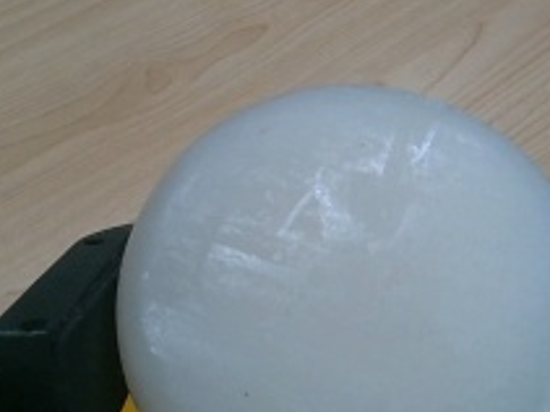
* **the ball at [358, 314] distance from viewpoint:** 6 cm
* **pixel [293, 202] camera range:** 7 cm
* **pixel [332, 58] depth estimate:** 26 cm
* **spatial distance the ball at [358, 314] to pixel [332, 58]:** 21 cm
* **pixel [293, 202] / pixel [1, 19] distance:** 25 cm
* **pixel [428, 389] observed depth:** 6 cm
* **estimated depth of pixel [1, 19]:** 26 cm
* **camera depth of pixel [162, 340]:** 7 cm
